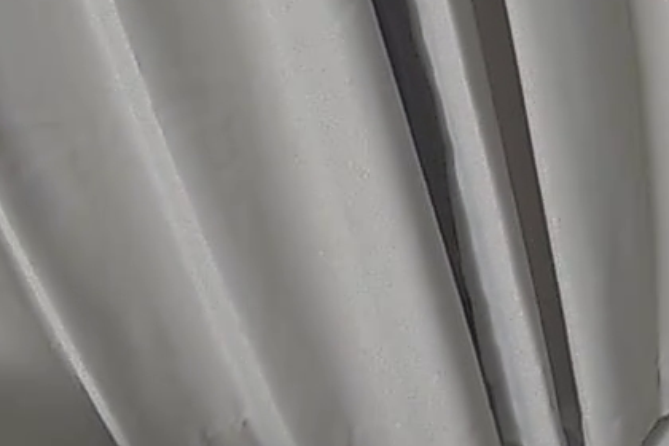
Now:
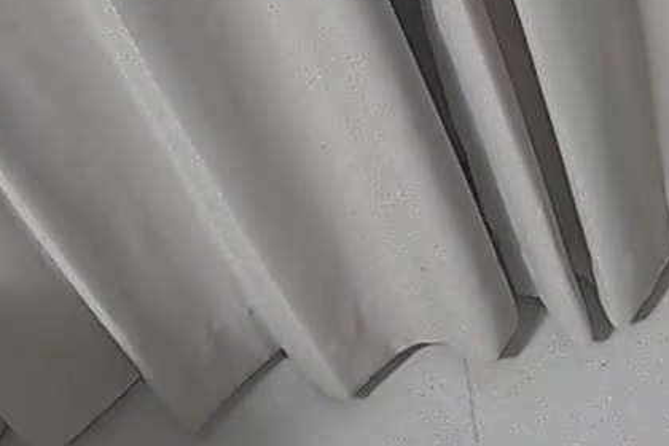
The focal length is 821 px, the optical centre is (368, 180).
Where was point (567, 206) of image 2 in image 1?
[562, 362]
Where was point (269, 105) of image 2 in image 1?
[292, 235]
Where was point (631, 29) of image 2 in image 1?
[640, 203]
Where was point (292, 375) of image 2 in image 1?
out of view
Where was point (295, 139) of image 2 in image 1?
[311, 269]
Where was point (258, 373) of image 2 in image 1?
out of view
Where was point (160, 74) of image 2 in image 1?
[194, 194]
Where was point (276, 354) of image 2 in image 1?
out of view
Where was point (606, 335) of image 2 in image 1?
out of view
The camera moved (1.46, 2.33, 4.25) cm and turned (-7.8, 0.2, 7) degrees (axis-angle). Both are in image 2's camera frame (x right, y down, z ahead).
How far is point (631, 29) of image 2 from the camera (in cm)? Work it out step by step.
In image 1: (640, 203)
Lens distortion: too large to triangulate
Depth by eye ≈ 72.4 cm
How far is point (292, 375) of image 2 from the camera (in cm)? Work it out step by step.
In image 1: out of view, so can't triangulate
Depth by eye ≈ 100.3 cm
